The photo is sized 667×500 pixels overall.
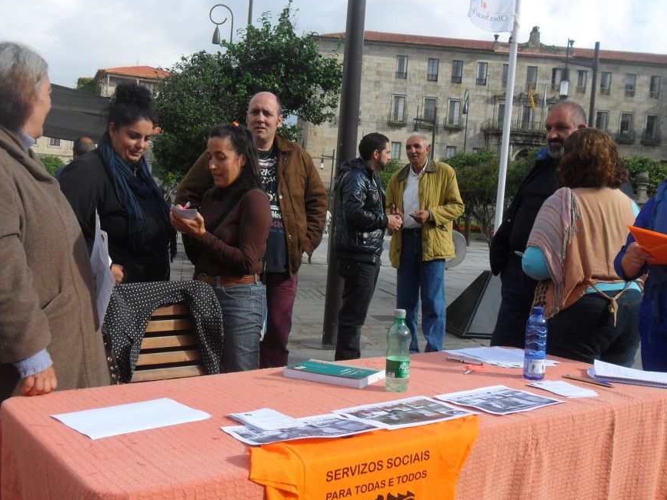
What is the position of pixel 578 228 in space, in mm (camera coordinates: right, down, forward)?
(1071, -94, 3234)

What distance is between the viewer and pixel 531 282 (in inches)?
144

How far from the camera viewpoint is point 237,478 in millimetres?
1517

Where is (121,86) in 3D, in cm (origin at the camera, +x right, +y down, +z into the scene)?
(-93, -72, 315)

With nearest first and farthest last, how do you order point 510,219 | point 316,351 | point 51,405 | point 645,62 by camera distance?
point 51,405, point 510,219, point 316,351, point 645,62

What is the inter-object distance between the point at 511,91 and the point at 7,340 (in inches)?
336

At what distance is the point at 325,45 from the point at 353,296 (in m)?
59.6

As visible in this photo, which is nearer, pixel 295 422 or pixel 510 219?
pixel 295 422

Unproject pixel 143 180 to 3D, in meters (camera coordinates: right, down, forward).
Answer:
(-0.87, -0.32, 3.27)

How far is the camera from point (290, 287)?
425 centimetres

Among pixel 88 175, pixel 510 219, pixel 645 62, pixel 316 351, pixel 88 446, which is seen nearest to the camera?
pixel 88 446

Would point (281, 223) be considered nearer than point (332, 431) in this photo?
No

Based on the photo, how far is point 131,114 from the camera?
10.3 ft

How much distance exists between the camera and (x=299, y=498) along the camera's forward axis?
5.17 ft

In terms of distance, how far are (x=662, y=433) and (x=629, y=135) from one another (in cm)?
6973

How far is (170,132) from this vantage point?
1724 centimetres

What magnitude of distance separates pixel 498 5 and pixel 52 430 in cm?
895

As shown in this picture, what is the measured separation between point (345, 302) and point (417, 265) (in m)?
0.94

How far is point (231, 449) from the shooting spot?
1.67 m

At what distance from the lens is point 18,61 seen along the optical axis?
2.09 m

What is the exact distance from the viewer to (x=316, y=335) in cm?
741

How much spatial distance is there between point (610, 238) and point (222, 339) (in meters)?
1.77
